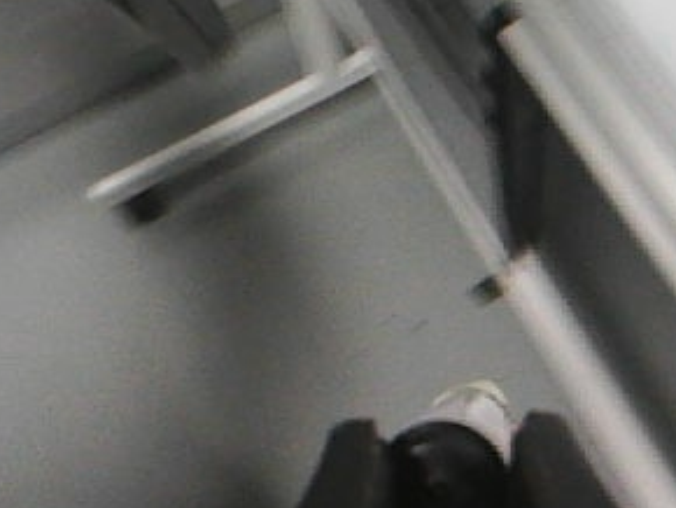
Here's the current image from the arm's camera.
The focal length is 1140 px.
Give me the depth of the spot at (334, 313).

Approximately 129.8 centimetres.

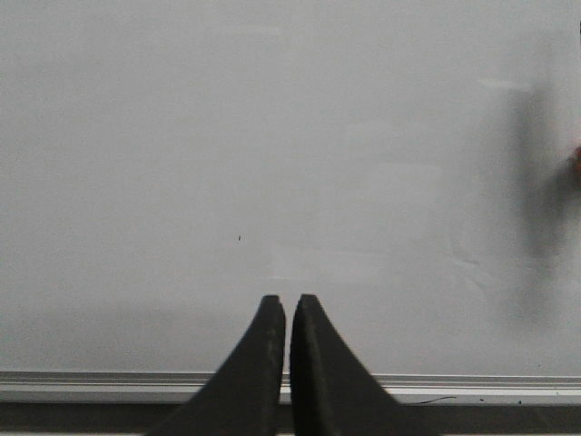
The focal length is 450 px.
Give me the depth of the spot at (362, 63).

Approximately 20.7 centimetres.

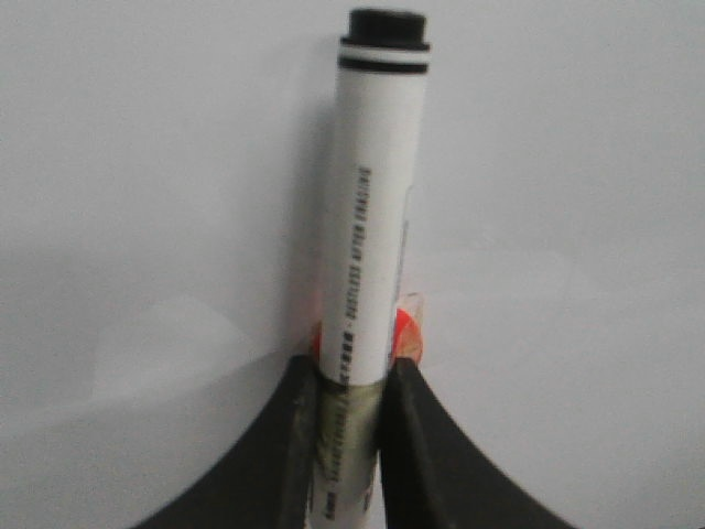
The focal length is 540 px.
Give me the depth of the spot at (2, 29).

Approximately 8.6 centimetres.

